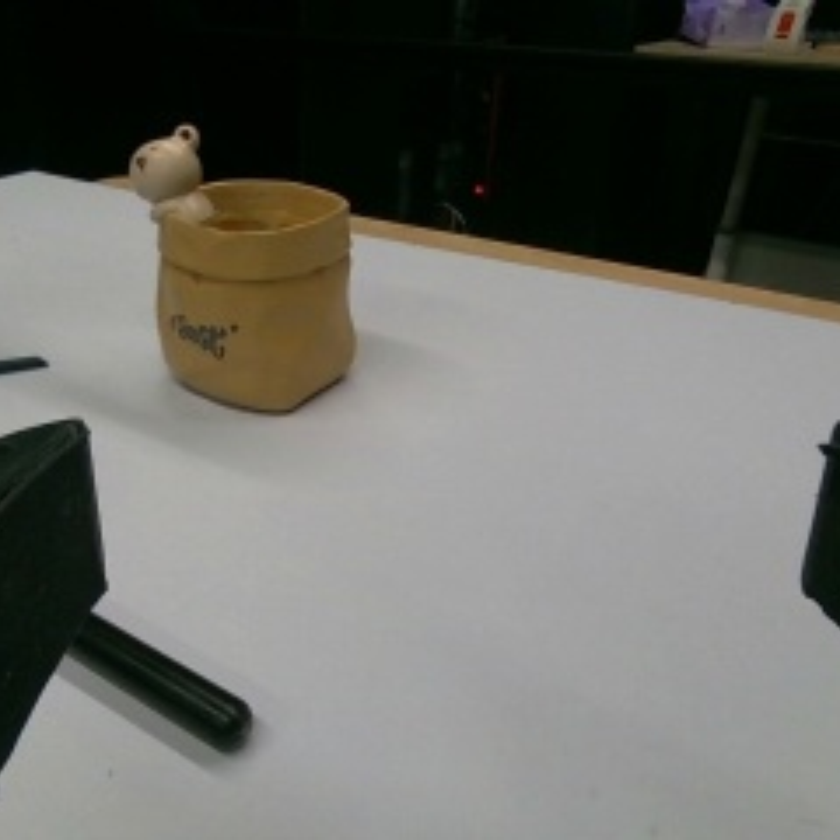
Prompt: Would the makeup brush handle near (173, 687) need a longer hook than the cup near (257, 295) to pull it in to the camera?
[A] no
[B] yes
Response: [A] no

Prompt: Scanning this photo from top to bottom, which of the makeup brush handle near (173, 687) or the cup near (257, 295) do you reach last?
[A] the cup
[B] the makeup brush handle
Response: [B] the makeup brush handle

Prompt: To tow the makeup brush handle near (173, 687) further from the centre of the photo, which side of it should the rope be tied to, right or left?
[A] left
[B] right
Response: [A] left

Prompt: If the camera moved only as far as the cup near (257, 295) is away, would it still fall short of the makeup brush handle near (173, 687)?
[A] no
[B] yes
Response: [A] no

